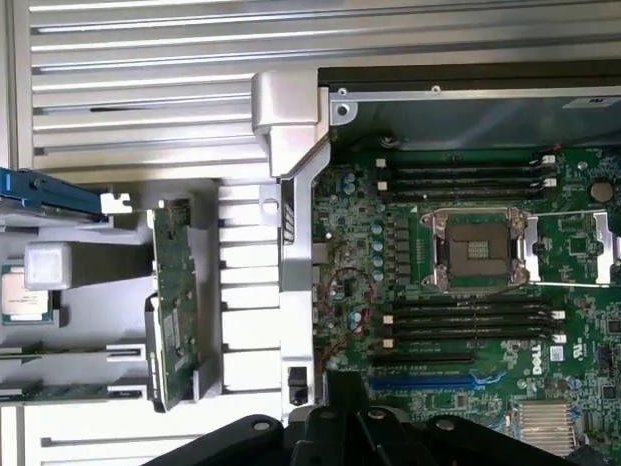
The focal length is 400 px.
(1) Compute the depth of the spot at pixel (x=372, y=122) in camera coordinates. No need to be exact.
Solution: Its depth is about 11 inches.
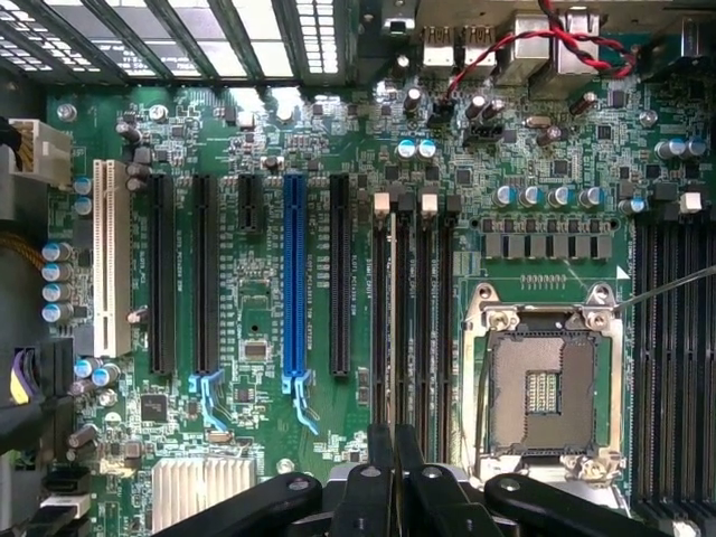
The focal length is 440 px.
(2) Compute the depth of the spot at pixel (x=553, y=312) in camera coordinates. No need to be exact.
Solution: Its depth is about 8 inches.
